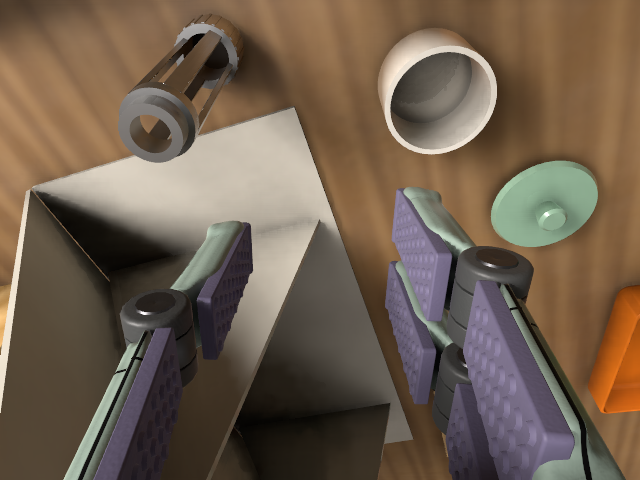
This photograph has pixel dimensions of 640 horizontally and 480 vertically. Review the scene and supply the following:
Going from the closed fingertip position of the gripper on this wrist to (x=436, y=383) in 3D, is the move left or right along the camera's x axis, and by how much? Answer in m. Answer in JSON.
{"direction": "right", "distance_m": 0.029}

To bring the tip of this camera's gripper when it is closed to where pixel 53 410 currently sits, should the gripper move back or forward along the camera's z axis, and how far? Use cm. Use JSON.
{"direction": "forward", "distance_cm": 3.1}

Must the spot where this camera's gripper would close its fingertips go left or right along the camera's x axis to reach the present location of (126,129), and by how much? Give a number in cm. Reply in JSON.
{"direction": "left", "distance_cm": 6.7}

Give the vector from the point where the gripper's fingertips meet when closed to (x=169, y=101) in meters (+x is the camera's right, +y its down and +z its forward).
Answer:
(-0.053, -0.058, 0.020)

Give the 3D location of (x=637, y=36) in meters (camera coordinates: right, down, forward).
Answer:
(0.174, -0.111, 0.235)

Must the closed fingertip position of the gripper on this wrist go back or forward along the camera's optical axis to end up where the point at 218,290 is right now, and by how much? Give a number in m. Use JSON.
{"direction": "back", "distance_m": 0.025}

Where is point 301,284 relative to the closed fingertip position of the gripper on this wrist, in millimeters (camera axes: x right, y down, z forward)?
(-15, 26, 219)

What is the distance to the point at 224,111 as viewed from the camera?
0.860ft

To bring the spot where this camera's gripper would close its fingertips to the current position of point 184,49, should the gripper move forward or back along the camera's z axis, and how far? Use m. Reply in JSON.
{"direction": "forward", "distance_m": 0.087}

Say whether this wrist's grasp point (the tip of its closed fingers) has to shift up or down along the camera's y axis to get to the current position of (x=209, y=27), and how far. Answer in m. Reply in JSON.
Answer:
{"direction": "up", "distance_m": 0.115}

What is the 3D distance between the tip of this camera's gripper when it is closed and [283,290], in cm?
13.5

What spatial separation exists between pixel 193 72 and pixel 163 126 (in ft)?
0.083

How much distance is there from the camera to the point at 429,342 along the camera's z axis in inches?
4.22

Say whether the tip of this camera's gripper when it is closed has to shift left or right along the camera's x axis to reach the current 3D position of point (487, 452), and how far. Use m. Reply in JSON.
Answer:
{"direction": "right", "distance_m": 0.030}

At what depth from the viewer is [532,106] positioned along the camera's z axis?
26.0 cm

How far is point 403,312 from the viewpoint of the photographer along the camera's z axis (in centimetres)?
12.3

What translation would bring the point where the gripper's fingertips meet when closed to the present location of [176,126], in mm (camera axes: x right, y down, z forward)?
(-50, -49, 18)

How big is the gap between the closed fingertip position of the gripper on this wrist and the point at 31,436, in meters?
0.108

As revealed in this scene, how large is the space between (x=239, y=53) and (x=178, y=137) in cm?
10.0
